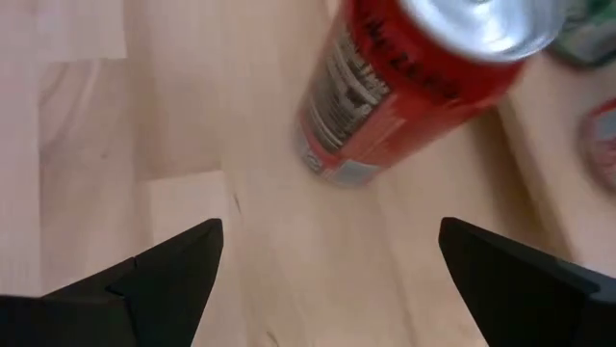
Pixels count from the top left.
(1) Which would a lidar pulse from the camera bounce back from sooner: the canned beverage at (420, 66) or the green aluminium drink can at (584, 43)?
Solution: The canned beverage
(2) Someone named the side of the canned beverage at (420, 66) that the green aluminium drink can at (584, 43) is on and got it wrong. Which side did they name, right or left?
Solution: Left
(3) In a horizontally flipped copy of this photo, which side of the green aluminium drink can at (584, 43) would the canned beverage at (420, 66) be on: right or left?
Solution: Right
(4) Imagine walking toward the camera from a point far beyond both objects along its line of sight. Which would you reach second, the green aluminium drink can at (584, 43) or the canned beverage at (420, 66)?
Solution: The canned beverage
